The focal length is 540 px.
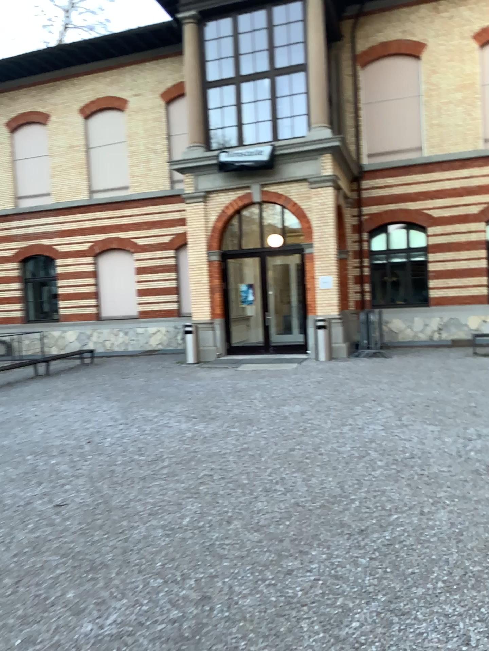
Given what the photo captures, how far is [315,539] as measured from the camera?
358 centimetres

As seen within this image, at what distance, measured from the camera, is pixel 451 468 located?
476 cm

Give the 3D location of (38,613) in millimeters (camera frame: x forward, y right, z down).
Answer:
(2916, -1112, 1599)

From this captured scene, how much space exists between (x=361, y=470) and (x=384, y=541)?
136 centimetres

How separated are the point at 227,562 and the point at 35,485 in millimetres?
2338

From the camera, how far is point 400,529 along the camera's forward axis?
364 cm

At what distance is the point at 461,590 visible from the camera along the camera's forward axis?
2.89m

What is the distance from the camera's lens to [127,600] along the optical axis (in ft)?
9.82

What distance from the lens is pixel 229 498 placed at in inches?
172

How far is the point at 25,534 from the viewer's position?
12.9 feet

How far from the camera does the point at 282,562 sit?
3.30 metres

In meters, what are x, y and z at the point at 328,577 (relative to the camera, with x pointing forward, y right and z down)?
(3.09, 0.49, 1.49)

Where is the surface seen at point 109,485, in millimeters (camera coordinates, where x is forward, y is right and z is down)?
(4770, -1187, 1486)

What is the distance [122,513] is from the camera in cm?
418
